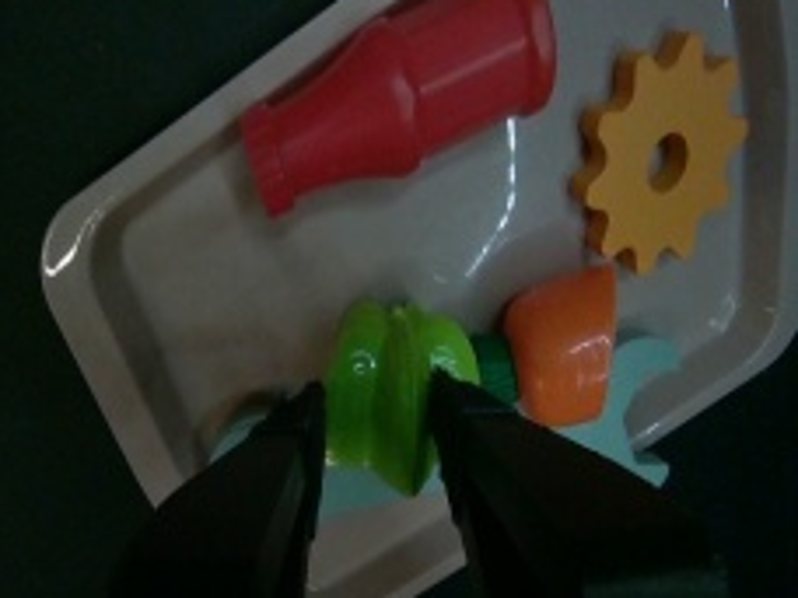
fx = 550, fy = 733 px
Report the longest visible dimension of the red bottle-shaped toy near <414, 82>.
7.5 cm
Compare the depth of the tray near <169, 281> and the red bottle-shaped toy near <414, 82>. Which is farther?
the tray
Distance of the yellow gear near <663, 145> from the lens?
17.4 cm
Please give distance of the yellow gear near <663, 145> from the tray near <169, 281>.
15.7 cm
